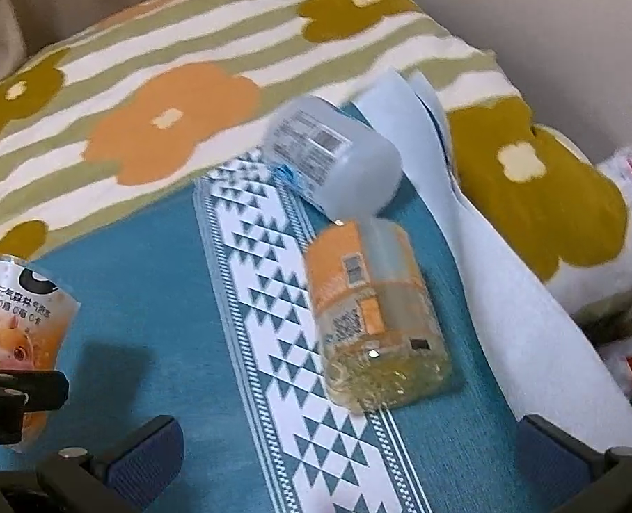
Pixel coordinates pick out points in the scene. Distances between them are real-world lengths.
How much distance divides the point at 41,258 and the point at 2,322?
18.4 centimetres

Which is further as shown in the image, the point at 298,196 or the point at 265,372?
the point at 298,196

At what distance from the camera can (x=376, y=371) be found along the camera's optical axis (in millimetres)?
225

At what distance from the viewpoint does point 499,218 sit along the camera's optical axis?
0.45m

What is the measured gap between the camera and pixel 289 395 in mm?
269

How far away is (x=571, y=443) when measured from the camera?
0.326ft

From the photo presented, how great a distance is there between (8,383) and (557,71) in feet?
2.86

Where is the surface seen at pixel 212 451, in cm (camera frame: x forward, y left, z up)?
(25.6, 5.5, -10.2)

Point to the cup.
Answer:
[12,336]

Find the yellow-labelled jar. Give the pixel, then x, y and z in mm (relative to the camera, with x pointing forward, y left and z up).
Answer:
[378,323], at (219, -27, -28)

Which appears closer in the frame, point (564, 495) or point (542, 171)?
point (564, 495)

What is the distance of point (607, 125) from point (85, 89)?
3.002 ft

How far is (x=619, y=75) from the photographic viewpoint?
635 mm

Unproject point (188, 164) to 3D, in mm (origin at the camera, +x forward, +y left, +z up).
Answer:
(698, 176, 129)

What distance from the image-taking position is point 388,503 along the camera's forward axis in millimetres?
223

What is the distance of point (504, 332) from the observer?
218mm

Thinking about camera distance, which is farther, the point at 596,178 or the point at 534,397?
the point at 596,178

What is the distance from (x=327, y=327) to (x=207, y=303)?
0.359 feet

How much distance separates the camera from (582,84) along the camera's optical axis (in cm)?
72.4
